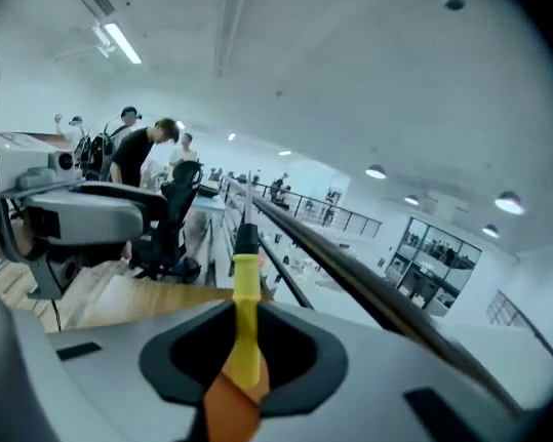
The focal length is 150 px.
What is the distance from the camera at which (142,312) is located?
280 millimetres

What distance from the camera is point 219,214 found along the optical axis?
1487mm

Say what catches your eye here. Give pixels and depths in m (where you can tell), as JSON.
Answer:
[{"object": "handle", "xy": [244, 305]}, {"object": "long black railing", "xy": [381, 283], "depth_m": 0.284}]

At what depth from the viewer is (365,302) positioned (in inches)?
11.24

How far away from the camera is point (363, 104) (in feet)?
8.26

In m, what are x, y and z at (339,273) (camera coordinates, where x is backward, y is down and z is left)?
(-0.365, 0.127, -0.157)

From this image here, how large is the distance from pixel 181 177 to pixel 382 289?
3.606 ft

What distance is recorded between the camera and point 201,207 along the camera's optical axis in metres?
1.37

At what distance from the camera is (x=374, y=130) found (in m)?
3.09

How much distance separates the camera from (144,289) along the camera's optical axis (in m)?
0.34

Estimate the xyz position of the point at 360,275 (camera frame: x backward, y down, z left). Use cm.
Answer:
(-31.9, 11.8, -18.9)

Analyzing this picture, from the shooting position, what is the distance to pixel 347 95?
8.196 feet
